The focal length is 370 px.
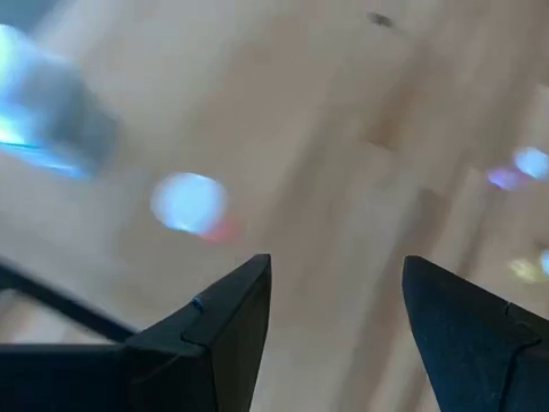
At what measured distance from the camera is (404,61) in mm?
428

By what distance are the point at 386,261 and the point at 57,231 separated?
11.25 inches

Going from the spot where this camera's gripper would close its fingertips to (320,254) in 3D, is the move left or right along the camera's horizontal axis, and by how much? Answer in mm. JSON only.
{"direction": "right", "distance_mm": 28}

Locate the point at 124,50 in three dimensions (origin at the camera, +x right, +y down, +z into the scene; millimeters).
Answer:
(-102, -106, 264)

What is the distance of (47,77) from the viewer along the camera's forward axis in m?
0.184

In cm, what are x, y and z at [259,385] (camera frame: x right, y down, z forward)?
(-1.4, 17.0, 35.2)

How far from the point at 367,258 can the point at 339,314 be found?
0.064m

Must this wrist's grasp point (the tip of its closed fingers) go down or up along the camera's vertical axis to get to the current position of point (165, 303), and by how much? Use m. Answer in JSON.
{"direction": "down", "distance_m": 0.038}

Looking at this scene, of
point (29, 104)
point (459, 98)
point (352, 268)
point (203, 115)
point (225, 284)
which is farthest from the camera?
point (459, 98)

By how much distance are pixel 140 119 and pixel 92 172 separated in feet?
0.148

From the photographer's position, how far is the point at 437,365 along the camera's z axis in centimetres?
8.2

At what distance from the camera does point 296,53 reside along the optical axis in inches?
16.95

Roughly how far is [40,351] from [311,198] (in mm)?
360

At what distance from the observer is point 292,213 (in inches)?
15.28

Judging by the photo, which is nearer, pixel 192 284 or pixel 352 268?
pixel 192 284

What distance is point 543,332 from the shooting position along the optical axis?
59 mm

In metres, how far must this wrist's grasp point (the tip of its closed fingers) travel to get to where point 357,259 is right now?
0.278

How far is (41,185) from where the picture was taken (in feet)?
0.793

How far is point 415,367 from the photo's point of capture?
0.351m

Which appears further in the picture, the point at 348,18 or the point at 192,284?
the point at 348,18

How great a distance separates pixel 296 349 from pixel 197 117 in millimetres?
236

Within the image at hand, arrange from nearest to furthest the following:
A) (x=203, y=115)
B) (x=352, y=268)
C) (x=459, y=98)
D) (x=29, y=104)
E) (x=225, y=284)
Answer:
(x=225, y=284)
(x=29, y=104)
(x=203, y=115)
(x=352, y=268)
(x=459, y=98)

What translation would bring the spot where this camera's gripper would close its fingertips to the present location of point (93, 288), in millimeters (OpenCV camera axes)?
(-126, 29, 119)

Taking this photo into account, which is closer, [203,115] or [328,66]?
[203,115]

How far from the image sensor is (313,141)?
1.333ft

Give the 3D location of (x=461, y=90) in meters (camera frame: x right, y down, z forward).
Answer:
(0.222, -0.136, 0.419)

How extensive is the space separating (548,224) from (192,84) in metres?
0.393
